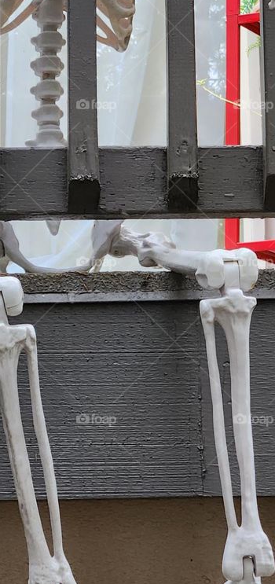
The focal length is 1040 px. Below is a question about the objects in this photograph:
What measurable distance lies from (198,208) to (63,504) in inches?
20.3

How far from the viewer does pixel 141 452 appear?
5.10ft

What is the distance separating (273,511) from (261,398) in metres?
0.20

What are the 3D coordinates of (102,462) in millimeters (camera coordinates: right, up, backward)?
(-52, -250, -1550)

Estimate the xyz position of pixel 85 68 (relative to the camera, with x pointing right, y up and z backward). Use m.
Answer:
(-0.07, 0.31, -1.41)

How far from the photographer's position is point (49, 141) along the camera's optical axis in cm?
199

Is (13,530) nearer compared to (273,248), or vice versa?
(13,530)

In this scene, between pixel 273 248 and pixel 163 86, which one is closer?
pixel 273 248

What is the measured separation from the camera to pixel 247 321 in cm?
143

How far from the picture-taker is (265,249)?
7.15 feet

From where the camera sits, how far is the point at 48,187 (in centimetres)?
144

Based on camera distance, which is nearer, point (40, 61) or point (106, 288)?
point (106, 288)

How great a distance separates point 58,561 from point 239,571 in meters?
0.23

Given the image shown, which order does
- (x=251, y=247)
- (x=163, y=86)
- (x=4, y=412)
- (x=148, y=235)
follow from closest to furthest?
(x=4, y=412) < (x=148, y=235) < (x=251, y=247) < (x=163, y=86)

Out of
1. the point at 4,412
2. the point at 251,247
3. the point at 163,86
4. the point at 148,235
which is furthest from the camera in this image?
the point at 163,86

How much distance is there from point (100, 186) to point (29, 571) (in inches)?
20.6

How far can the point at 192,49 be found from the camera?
142 centimetres

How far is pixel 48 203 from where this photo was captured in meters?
1.44

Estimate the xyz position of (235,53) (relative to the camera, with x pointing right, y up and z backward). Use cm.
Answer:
(25, 60, -260)

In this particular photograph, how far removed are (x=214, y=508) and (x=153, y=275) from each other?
1.22 ft

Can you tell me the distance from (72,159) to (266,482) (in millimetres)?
559

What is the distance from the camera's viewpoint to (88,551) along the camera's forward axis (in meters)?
1.63

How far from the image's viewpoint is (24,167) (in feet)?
4.72
